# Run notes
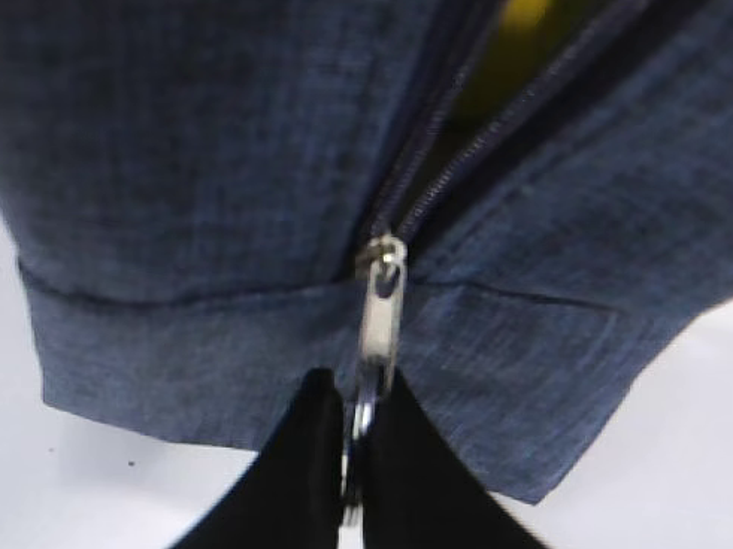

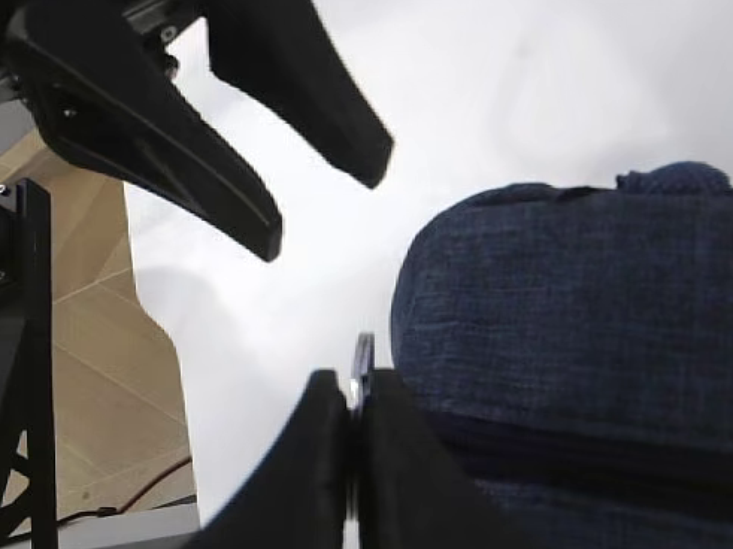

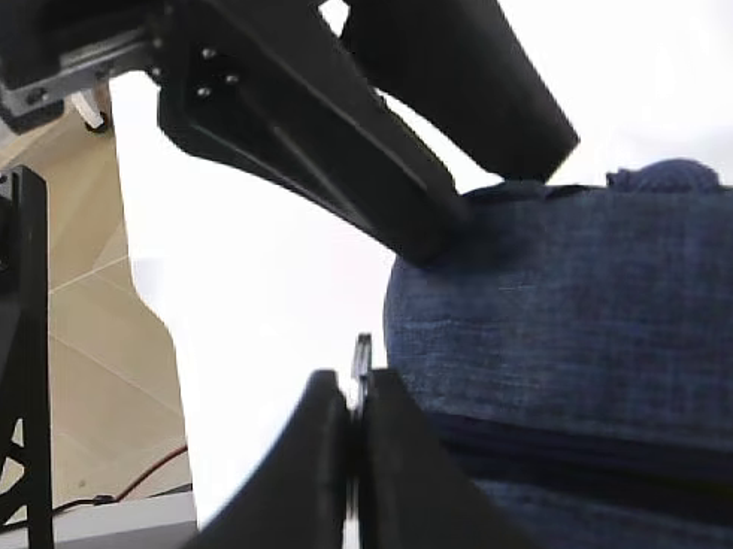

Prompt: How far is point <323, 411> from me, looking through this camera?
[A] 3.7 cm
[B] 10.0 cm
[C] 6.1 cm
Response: B

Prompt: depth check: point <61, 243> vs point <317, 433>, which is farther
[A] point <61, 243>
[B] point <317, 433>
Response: A

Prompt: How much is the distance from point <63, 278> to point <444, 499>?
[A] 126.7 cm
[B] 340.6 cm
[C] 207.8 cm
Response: C

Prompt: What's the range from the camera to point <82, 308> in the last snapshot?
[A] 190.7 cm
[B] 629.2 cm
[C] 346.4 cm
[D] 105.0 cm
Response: A

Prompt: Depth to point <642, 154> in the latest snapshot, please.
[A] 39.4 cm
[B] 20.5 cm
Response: A

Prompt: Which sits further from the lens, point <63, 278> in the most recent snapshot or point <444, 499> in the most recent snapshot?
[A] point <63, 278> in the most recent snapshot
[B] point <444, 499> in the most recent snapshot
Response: A

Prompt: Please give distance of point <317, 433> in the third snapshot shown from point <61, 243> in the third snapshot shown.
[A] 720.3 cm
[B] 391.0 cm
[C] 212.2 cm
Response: C

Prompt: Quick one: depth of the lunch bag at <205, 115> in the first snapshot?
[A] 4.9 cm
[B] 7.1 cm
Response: B

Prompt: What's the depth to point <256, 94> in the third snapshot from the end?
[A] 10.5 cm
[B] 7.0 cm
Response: B

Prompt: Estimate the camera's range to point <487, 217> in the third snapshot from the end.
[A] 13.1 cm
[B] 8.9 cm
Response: B

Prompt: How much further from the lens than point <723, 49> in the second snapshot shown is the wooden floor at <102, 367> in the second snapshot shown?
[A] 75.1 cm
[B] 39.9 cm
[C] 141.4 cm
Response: C

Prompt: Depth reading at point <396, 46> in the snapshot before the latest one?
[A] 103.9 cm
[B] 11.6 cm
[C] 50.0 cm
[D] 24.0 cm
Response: C

